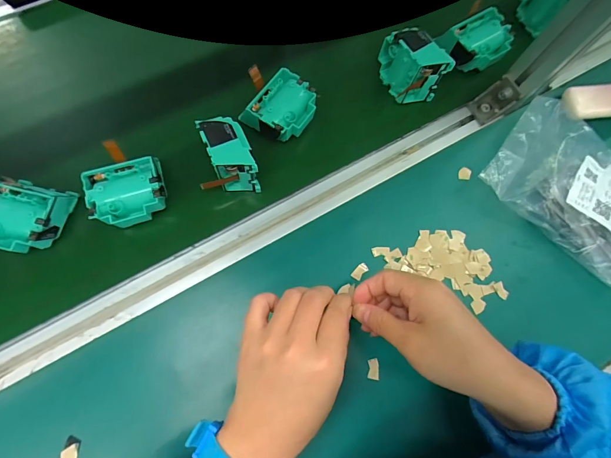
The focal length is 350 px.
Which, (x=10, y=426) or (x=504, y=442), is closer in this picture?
(x=504, y=442)

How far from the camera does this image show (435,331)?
0.257 meters

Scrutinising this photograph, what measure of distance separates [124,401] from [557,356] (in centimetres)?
40.1

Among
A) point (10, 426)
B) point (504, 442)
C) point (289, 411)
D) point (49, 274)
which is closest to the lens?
point (289, 411)

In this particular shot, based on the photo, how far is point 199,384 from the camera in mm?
365

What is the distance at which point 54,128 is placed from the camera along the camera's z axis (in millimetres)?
441

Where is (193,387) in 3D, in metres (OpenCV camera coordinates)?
(-0.118, 0.167, 0.364)

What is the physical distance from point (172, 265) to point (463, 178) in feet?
1.178

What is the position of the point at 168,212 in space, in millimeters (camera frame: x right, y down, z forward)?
(-165, -20, 416)

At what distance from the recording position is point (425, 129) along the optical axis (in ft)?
1.456

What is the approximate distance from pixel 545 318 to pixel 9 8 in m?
0.784

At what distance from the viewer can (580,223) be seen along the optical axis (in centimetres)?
38.5

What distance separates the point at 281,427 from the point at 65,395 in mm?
245

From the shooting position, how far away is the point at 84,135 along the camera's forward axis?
1.453 ft

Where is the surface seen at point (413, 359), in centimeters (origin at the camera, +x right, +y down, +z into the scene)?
(8.2, 9.9, 26.3)

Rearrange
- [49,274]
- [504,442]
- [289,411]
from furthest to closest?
[49,274]
[504,442]
[289,411]

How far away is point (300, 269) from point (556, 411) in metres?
0.249

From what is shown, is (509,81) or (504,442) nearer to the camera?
(504,442)

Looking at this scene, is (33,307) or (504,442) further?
(33,307)

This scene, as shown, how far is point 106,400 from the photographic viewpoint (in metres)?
0.346

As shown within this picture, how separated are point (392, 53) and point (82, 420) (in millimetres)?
521

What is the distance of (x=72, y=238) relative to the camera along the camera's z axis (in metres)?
0.390

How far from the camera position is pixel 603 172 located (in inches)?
15.52
